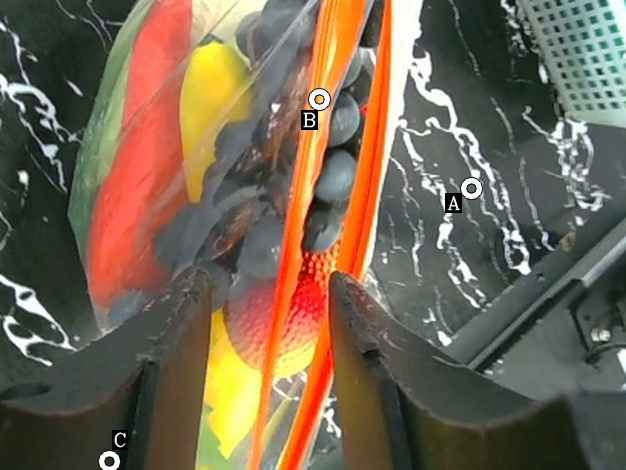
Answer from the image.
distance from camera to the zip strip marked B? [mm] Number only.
165
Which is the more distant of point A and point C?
point A
